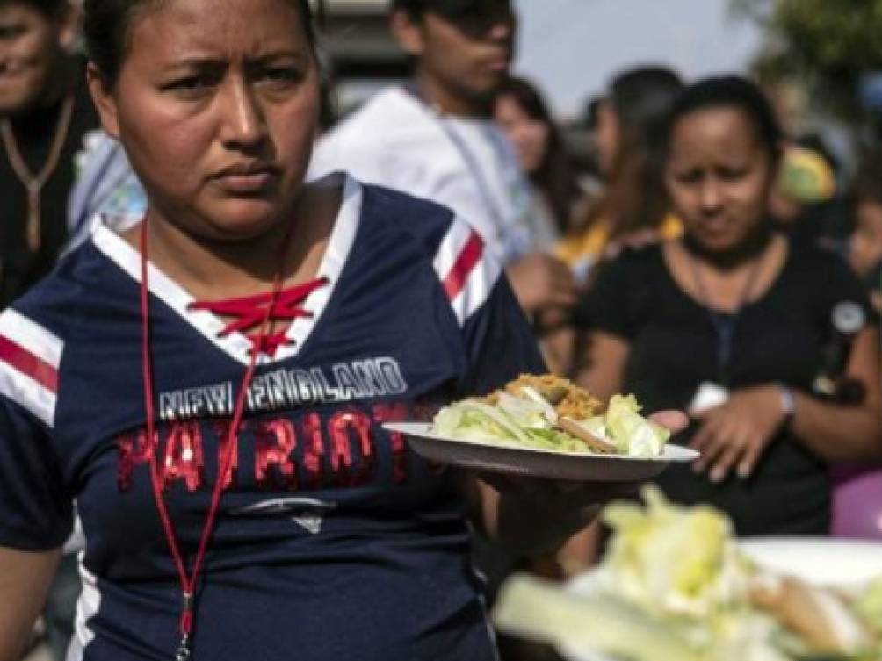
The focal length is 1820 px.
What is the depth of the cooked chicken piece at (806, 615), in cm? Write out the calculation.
Edges: (762, 581), (853, 647)
Actual size ≈ 10.1 cm
Size in the image = √((853 - 762)² + (647 - 581)²) = 112 px
Depth = focal length · actual size / size in the image = 1820 · 10.1 / 112 = 164.1 cm
